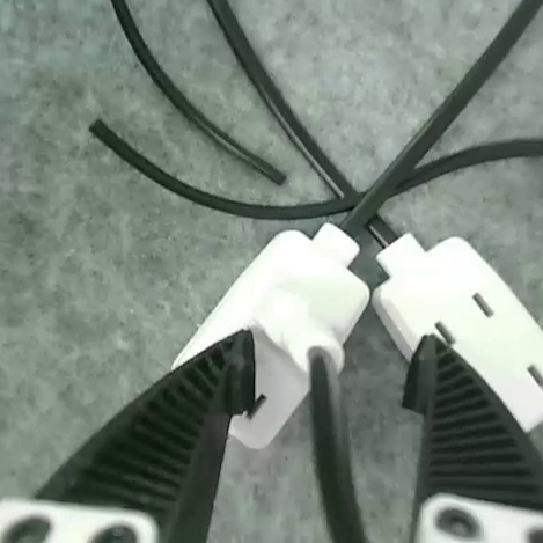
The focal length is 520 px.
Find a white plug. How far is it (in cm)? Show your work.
Position in the image: (442, 291)
Edge pixels: (394, 243), (538, 423)
Apparent span = sqrt((538 - 394)**2 + (423 - 243)**2) = 231 px
True span ~ 5.7 cm
Distance from the camera = focal length * true span / apparent span = 520 * 5.7 / 231 = 12.8 cm
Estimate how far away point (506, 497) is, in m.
0.080
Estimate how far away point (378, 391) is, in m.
0.147
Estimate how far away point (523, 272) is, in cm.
15.2
